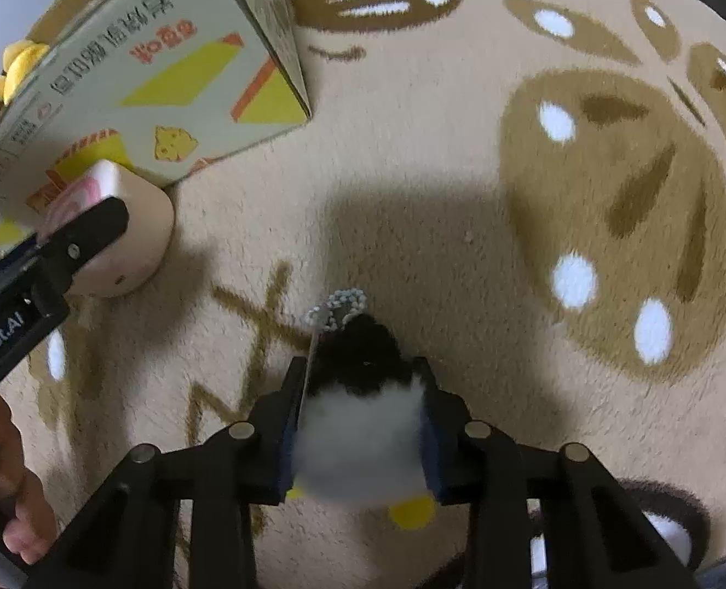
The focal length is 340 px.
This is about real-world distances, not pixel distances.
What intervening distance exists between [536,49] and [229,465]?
22.1 cm

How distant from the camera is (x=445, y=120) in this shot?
0.438 feet

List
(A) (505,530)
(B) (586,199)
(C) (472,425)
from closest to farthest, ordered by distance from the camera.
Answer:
(A) (505,530)
(C) (472,425)
(B) (586,199)

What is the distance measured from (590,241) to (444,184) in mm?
67

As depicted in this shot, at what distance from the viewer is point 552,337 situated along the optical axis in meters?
0.12

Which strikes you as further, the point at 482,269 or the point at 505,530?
the point at 482,269

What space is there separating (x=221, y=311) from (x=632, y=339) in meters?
0.18

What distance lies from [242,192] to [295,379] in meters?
0.10

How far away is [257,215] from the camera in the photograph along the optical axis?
0.15m

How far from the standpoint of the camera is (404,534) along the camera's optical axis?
0.12 metres

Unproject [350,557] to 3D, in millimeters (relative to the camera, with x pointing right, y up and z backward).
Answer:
(-5, -118, -117)

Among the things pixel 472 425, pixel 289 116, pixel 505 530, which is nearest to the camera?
pixel 505 530

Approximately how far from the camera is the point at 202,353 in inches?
5.61

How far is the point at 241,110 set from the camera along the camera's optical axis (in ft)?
0.41

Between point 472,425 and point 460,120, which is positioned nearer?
point 472,425

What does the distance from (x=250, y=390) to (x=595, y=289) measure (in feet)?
0.49

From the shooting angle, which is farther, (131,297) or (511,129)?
(131,297)

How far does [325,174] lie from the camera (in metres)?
0.14

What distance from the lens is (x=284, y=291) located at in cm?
13.8

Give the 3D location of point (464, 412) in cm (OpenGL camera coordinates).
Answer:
(2.9, -3.4, -9.0)

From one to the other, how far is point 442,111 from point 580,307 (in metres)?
0.10

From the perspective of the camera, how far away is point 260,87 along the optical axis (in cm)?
11.5

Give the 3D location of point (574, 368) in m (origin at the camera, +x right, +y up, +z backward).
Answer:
(0.082, -0.030, -0.111)
